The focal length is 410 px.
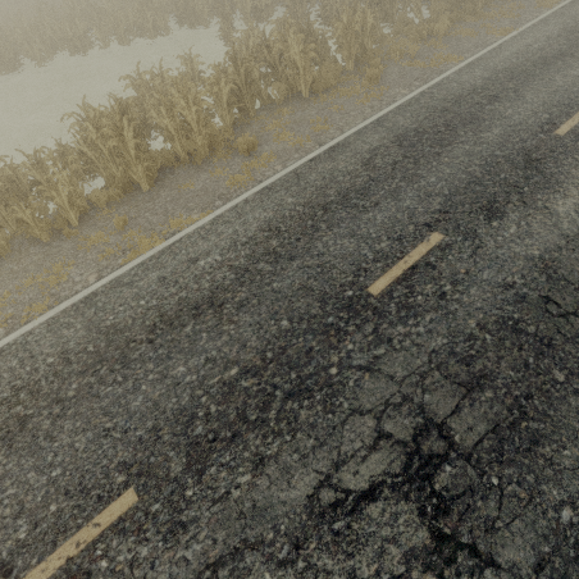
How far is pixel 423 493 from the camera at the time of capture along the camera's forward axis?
476cm

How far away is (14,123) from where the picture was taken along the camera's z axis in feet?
47.0

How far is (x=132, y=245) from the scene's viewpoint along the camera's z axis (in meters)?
7.96

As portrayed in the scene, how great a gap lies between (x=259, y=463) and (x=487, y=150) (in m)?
7.46

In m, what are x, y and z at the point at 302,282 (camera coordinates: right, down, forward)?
(0.20, -0.15, 6.70)

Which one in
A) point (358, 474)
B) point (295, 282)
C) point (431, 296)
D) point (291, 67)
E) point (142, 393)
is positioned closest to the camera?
point (358, 474)

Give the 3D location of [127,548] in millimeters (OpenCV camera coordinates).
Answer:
(-1739, 2714, 4599)

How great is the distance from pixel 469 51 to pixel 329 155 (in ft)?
23.1

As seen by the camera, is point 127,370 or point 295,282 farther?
point 295,282

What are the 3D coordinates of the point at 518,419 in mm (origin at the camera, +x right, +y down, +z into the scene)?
(2634, 1465, 5174)

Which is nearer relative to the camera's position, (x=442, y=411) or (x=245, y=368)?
(x=442, y=411)

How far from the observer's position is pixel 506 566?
4.38 metres

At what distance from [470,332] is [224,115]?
785 cm

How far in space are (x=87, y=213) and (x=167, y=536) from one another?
6939 millimetres

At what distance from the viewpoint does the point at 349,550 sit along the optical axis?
4.50m

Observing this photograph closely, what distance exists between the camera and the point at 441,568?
439 centimetres

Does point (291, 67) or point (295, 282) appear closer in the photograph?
point (295, 282)

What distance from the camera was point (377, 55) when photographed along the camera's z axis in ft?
39.4

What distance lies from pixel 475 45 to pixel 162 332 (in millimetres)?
13028

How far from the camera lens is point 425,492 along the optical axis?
15.7 ft

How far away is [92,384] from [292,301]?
124 inches

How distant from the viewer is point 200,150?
929 cm

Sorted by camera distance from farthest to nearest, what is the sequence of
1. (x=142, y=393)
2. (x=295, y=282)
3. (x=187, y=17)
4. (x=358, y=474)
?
(x=187, y=17)
(x=295, y=282)
(x=142, y=393)
(x=358, y=474)
